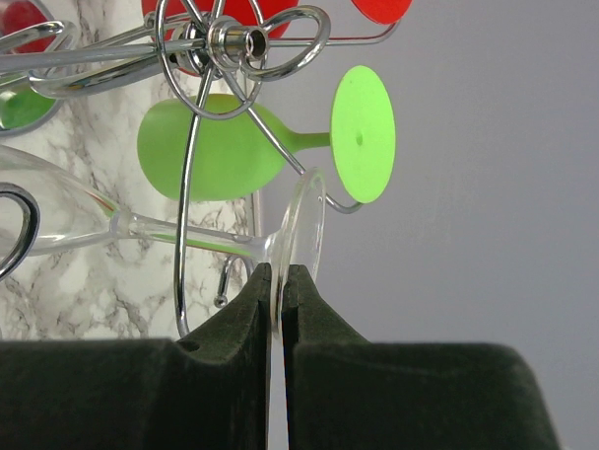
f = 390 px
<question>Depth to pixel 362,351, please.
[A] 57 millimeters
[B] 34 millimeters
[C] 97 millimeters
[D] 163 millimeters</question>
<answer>B</answer>
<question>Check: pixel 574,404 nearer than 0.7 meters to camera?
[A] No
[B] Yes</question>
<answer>B</answer>
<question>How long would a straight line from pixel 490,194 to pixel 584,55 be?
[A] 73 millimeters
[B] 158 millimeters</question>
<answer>B</answer>
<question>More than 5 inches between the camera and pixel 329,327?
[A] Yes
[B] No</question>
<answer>B</answer>
